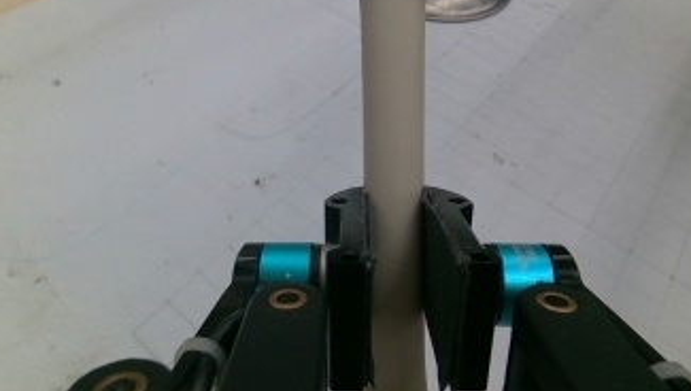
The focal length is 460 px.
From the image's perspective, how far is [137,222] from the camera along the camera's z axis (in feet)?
0.78

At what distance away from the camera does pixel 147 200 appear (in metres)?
0.25

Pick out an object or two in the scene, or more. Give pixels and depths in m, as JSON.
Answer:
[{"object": "handle", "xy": [394, 111], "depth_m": 0.093}]

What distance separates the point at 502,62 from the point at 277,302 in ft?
1.07

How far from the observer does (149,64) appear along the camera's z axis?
0.31 metres

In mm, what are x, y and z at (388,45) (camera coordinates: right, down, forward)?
(9, -30, 93)

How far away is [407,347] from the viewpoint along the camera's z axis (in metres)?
0.11

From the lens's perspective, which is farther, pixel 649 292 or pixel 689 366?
pixel 649 292

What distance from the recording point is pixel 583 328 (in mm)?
63

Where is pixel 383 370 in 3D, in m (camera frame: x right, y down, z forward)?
(0.009, 0.040, 0.105)

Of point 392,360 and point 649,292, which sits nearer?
point 392,360

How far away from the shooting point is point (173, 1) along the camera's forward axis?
360 millimetres

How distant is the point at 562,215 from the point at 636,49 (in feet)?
0.67

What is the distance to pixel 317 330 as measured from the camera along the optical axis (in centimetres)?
6.2

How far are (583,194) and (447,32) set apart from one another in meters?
0.17

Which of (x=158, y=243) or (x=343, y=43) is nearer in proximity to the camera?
(x=158, y=243)

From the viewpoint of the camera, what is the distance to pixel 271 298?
0.07m

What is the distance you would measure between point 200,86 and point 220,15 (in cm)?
8.1
